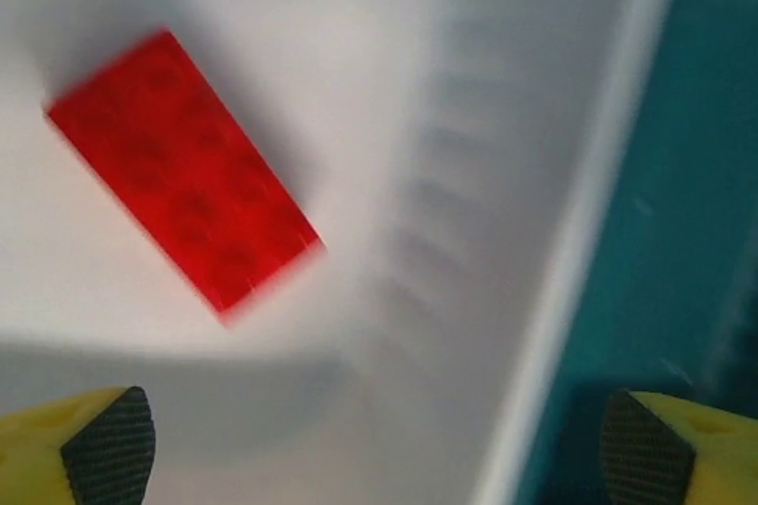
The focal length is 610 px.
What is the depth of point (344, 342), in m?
0.182
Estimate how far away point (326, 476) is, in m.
0.193
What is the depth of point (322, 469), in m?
0.192
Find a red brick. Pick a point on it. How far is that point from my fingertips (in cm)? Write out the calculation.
Where the fingertips would meet: at (377, 421), depth ≈ 9.3 cm
Red brick: at (182, 172), depth ≈ 13.5 cm
Forward = object depth − fingertip depth = 13.5 − 9.3 = 4.2 cm
Right of the fingertips ≈ -4.3 cm
Down from the fingertips ≈ -4.0 cm
Distance = √(forward² + right² + down²) = √(4.2² + (-4.3)² + (-4.0)²) = 7.2 cm
